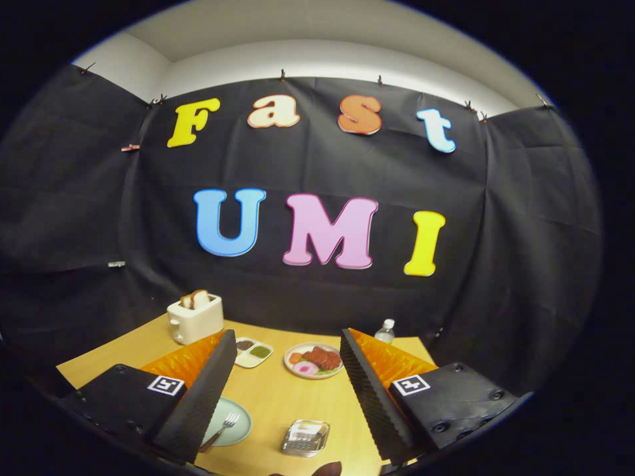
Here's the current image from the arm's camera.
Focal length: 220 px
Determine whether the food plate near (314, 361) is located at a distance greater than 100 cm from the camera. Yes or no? No
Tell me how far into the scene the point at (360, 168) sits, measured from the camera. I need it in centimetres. 80.0
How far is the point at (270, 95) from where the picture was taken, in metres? 0.784
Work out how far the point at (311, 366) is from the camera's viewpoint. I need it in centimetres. 55.6
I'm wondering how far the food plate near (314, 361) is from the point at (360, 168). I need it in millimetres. 800
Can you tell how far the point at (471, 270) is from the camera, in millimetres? 793
